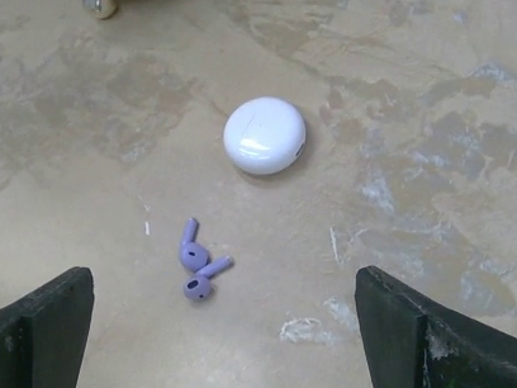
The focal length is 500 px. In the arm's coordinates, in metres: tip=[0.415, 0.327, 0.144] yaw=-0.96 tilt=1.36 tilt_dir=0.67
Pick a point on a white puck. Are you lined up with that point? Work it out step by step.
White puck: pixel (264, 136)
Where the gripper would land, going straight down: (287, 358)
Offset right in the picture ~ -0.002 m
Offset up in the picture ~ 0.122 m
Picture right, in the arm's axes = (cos(yaw), sin(yaw)) = (cos(-0.96), sin(-0.96)) = (0.574, -0.819)
Picture up, in the arm's axes = (-sin(yaw), cos(yaw)) = (0.819, 0.574)
Move = offset right * picture right + offset up * picture up = -0.002 * (0.574, -0.819) + 0.122 * (0.819, 0.574) = (0.099, 0.072) m
Goal = tip + move = (0.415, 0.327) + (0.099, 0.072) = (0.514, 0.399) m
Distance to move = sqrt(0.099**2 + 0.072**2) = 0.122 m
Lined up (within 0.02 m)? 0.122 >= 0.02, so no
